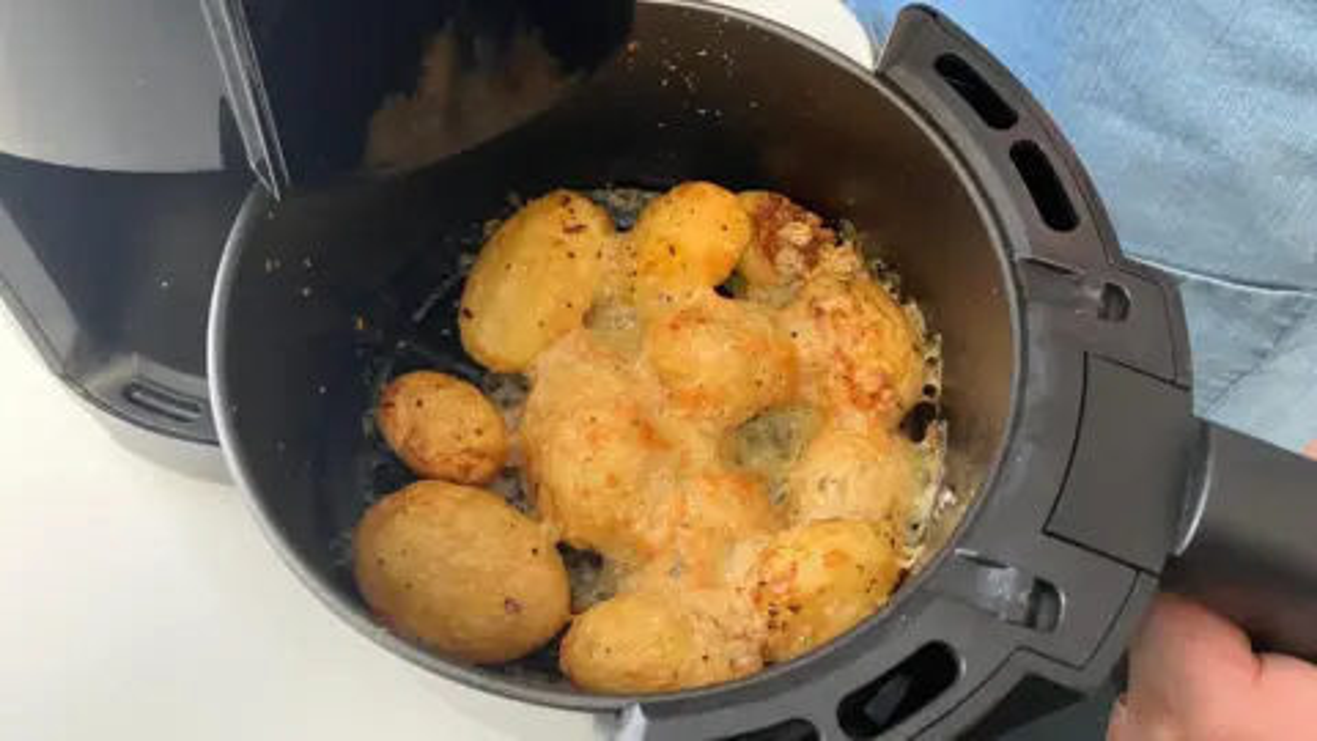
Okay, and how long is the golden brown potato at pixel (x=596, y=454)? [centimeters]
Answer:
6.5 cm
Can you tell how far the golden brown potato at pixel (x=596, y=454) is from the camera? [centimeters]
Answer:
59.0 cm
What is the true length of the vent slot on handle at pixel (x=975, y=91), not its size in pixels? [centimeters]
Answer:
2.7 cm
